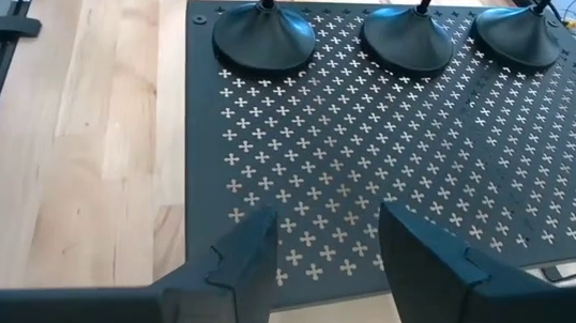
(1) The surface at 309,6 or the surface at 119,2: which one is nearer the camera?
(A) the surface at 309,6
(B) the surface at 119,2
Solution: A
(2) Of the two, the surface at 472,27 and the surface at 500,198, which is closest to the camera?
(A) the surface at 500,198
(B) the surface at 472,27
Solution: A
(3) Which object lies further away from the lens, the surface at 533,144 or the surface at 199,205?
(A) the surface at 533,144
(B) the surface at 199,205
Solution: A
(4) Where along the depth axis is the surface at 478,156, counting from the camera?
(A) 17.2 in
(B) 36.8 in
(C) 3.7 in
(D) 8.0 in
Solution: D
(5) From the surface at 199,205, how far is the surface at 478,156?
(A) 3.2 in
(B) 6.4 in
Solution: B
